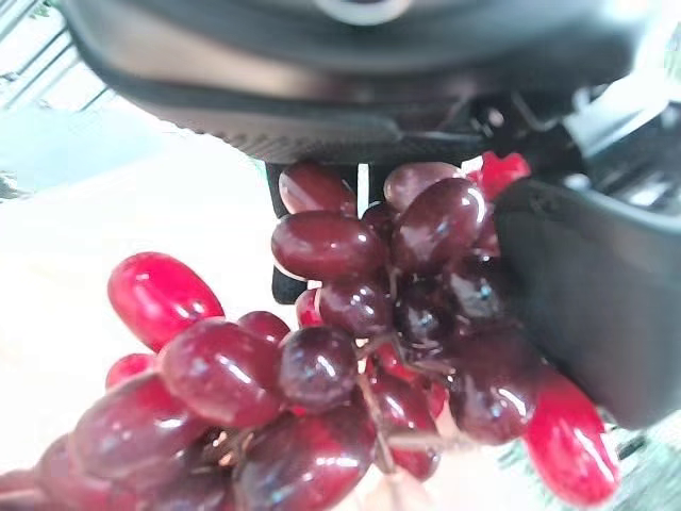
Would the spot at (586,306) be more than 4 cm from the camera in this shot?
Yes
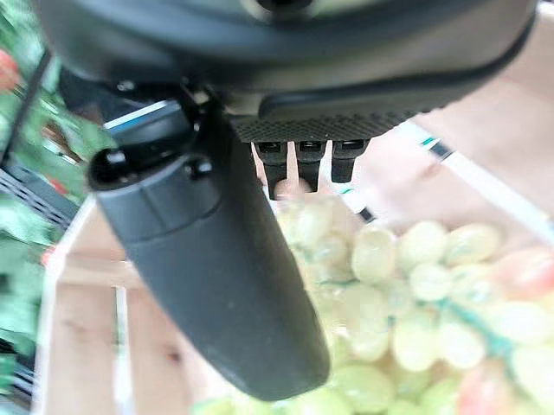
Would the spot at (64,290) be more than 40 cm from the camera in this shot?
No
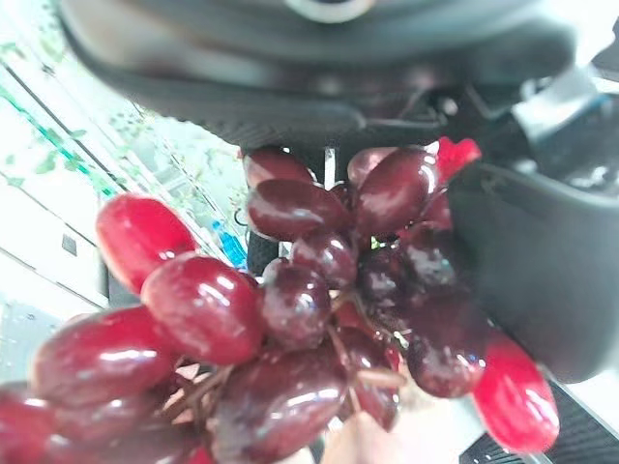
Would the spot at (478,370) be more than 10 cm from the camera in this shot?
No
